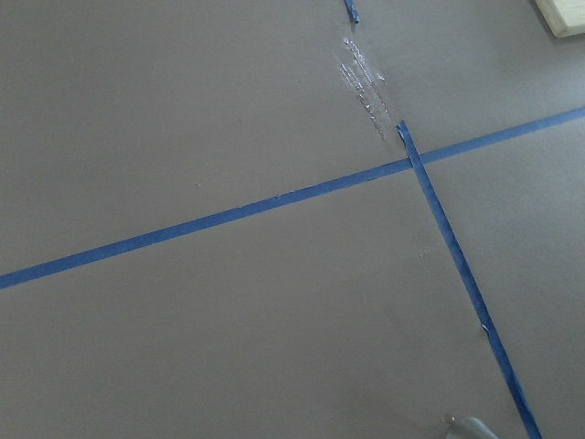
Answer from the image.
<question>Say the depth of the point at [152, 69].
(A) 175.1 centimetres (B) 81.4 centimetres (C) 376.6 centimetres (D) 37.9 centimetres</question>
<answer>D</answer>
<question>Looking at this photo, is the point at [303, 291] farther from the camera than the point at [452, 47]?
(A) No (B) Yes</question>
<answer>A</answer>
<question>Which one is less deep in the scene, the point at [390, 407] or the point at [345, 47]?
(A) the point at [345, 47] (B) the point at [390, 407]</question>
<answer>B</answer>
<question>How far is the point at [70, 150] from me, looking through this camera?
(A) 109.6 centimetres (B) 35.0 centimetres (C) 74.9 centimetres (D) 51.2 centimetres</question>
<answer>B</answer>
<question>Compute the depth of the point at [54, 151] in camera coordinates.
(A) 34.8 centimetres (B) 66.2 centimetres</question>
<answer>A</answer>
